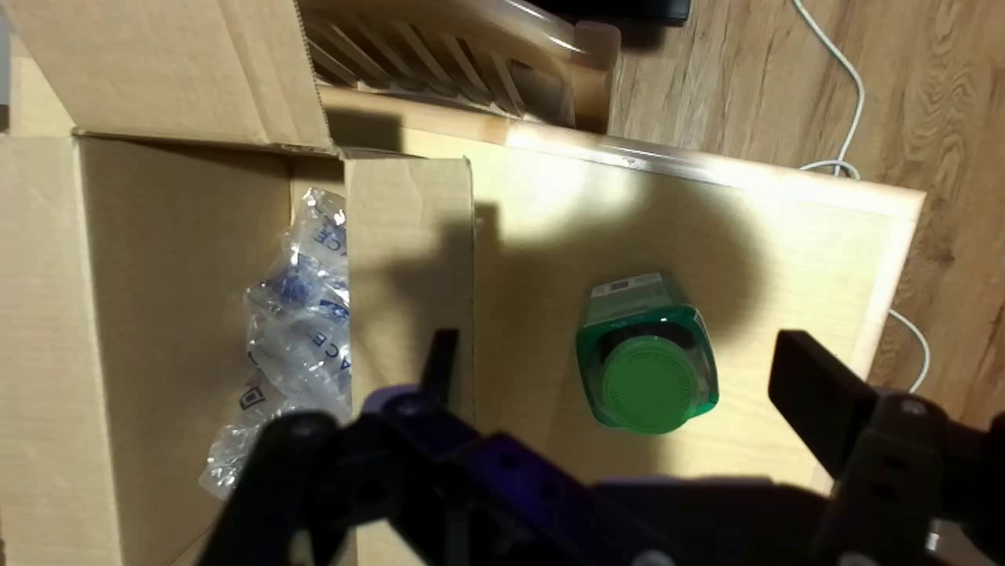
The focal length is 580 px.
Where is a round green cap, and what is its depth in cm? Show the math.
Position in the image: (650, 374)
Opposite edges: (650, 336), (650, 434)
Size in pixels = 434 - 336 = 98 px
Actual size ≈ 5.9 cm
Distance = focal length · actual size / size in pixels = 580 · 5.9 / 98 = 34.9 cm
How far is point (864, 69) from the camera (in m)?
1.187
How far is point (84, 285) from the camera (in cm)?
34.7
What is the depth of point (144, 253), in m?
0.384
